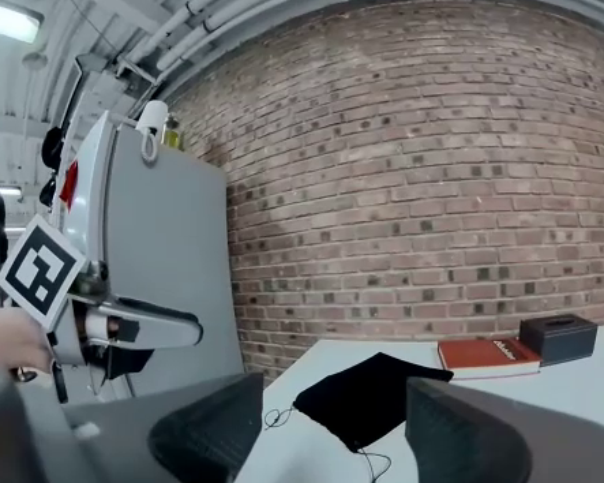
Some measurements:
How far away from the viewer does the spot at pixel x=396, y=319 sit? Roughly 62.5 cm.
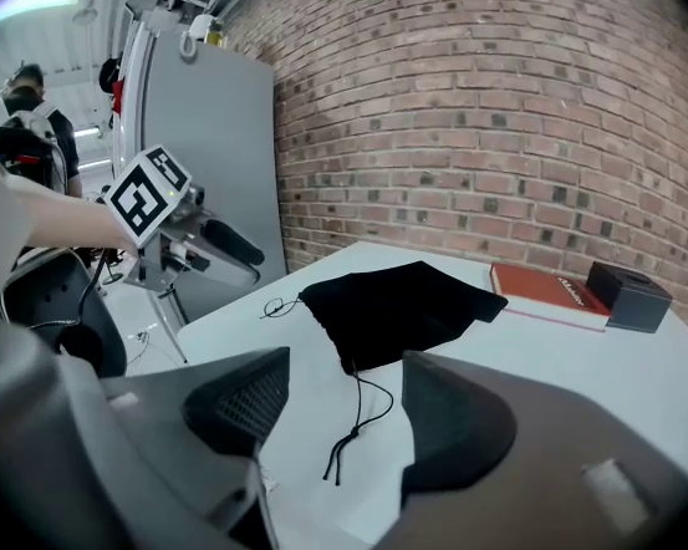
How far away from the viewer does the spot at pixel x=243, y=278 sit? Roughly 21.8 cm.
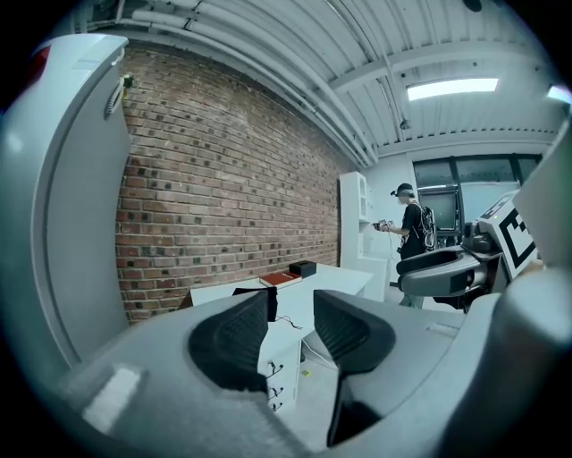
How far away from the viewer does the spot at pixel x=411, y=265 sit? Roughly 14.0 cm.
